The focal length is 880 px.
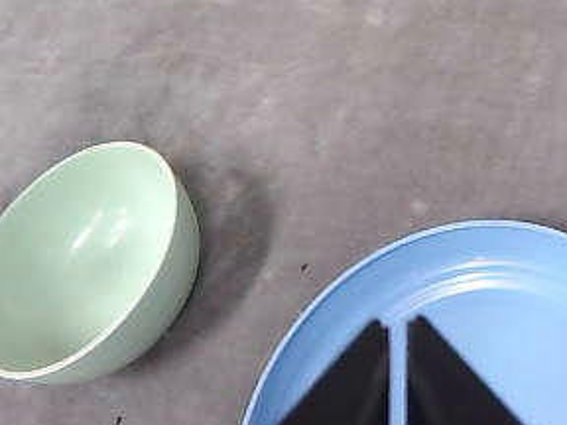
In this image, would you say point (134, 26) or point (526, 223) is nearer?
point (526, 223)

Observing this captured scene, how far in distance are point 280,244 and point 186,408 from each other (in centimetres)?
9.3

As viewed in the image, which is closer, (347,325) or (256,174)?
(347,325)

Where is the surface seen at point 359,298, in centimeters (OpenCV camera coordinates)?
(3.5, 3.9, 41.2)

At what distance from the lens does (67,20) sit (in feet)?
2.339

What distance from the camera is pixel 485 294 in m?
0.393

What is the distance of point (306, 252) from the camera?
46.8 centimetres

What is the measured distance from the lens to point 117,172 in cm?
52.9

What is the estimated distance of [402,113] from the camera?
1.575 ft

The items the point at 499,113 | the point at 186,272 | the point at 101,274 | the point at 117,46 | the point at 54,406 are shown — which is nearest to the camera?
the point at 499,113

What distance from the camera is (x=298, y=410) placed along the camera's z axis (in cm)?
9.7

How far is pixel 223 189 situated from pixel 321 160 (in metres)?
0.066

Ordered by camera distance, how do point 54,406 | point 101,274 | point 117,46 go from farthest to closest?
point 117,46 → point 101,274 → point 54,406

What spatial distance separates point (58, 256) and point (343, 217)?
184 mm

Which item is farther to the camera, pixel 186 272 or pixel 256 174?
pixel 256 174

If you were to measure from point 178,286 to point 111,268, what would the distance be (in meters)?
0.085

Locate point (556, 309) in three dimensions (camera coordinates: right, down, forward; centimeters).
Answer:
(11.5, 4.2, 37.1)

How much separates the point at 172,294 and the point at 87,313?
0.087 metres

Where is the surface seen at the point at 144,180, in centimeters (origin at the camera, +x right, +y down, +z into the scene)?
(-7.8, -1.9, 51.9)

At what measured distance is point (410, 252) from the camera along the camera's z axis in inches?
15.87

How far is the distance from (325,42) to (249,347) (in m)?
0.197

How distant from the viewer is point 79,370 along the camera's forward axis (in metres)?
0.448

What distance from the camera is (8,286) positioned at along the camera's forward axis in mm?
524
